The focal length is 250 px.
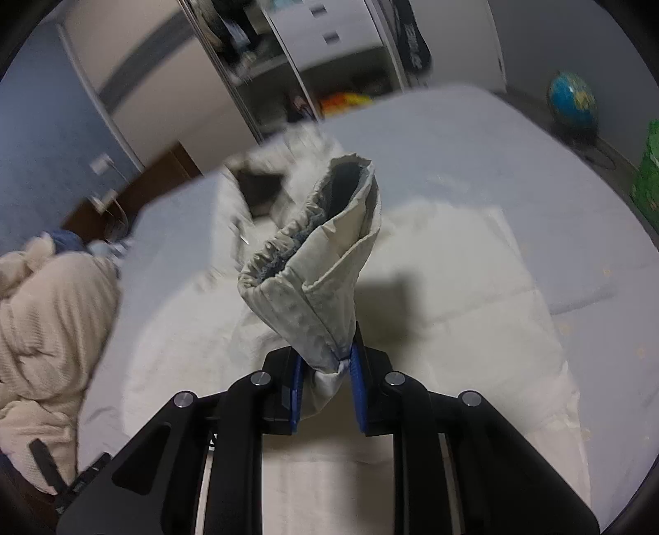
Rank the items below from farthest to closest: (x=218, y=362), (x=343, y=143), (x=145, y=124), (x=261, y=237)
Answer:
1. (x=145, y=124)
2. (x=343, y=143)
3. (x=261, y=237)
4. (x=218, y=362)

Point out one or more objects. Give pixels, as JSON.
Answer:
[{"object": "green package", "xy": [649, 173]}, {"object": "globe", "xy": [573, 103]}]

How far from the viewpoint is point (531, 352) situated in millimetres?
141

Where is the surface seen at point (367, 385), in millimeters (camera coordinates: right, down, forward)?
(13, 38, 75)

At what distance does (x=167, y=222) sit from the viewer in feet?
2.629

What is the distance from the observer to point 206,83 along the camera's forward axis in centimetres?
102.1

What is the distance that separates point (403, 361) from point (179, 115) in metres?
1.696

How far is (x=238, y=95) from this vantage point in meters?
1.162

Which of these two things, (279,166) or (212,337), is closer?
(212,337)

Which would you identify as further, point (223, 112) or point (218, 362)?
point (223, 112)

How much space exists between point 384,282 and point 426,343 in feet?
0.262

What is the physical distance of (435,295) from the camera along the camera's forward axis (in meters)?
0.223

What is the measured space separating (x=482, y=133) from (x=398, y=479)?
591 mm

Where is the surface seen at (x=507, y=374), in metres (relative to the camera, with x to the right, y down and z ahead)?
(0.139, 0.082, 0.144)

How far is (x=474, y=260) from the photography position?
0.740 feet

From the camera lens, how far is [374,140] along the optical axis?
54.8cm

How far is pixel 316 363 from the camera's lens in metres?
0.098

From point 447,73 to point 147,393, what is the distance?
2.391 metres
